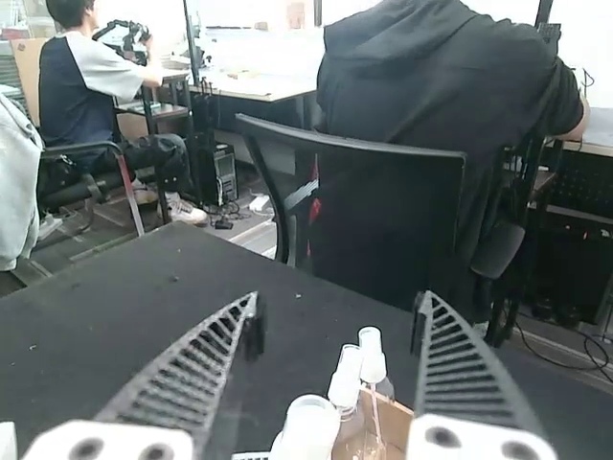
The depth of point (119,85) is 2.002 meters.
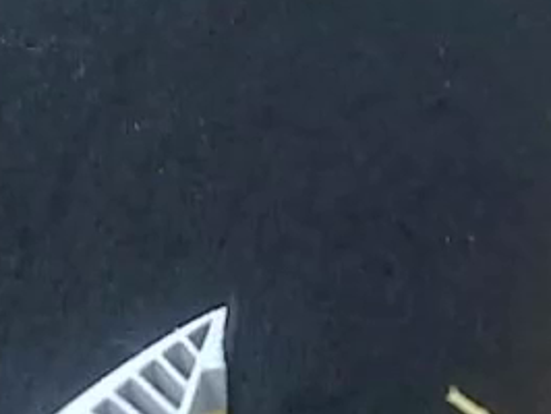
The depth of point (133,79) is 0.253 meters.
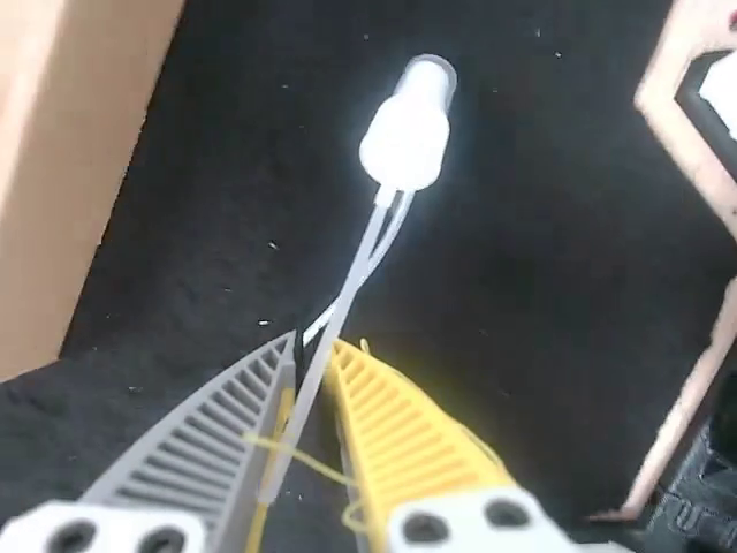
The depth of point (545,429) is 0.181 meters.
